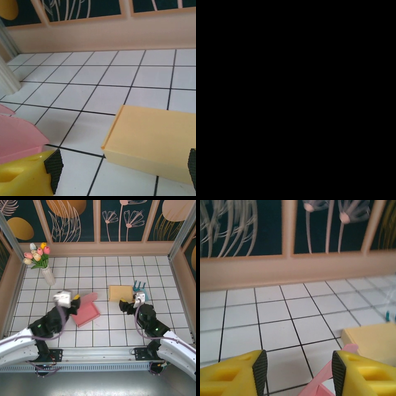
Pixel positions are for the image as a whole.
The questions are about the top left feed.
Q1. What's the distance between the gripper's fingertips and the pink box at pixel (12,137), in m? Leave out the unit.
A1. 0.246

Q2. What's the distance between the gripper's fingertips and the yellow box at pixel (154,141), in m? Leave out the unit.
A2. 0.173

